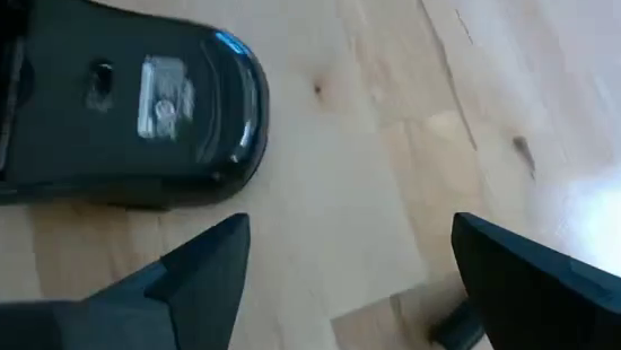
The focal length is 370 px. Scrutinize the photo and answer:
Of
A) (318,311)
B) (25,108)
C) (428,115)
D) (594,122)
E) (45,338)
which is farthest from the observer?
(594,122)

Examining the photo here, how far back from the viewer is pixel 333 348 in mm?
133

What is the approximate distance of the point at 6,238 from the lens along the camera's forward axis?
120 millimetres

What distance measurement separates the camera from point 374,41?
167mm

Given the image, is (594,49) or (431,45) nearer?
(431,45)

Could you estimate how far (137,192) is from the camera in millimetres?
109

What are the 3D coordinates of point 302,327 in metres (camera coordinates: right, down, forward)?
(-0.003, 0.054, 0.132)

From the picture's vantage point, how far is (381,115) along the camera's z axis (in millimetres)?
159

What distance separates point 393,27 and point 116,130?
5.05 inches

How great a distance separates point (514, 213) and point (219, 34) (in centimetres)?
14.3

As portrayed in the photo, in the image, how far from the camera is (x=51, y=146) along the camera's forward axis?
0.101 m

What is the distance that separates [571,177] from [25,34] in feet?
0.728

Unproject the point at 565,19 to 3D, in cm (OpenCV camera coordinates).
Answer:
(14.4, -8.8, 19.9)

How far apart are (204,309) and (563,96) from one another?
20.0 cm

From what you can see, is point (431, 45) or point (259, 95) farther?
point (431, 45)

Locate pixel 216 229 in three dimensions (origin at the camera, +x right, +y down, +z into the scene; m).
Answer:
(-0.024, 0.014, 0.095)

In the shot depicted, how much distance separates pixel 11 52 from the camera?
0.333 ft

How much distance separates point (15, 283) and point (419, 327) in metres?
0.138

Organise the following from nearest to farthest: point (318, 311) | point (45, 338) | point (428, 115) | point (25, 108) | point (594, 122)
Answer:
point (45, 338) < point (25, 108) < point (318, 311) < point (428, 115) < point (594, 122)

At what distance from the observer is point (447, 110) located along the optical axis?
167 mm

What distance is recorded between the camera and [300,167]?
0.478 feet

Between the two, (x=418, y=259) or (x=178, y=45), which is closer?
(x=178, y=45)

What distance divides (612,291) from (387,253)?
89mm
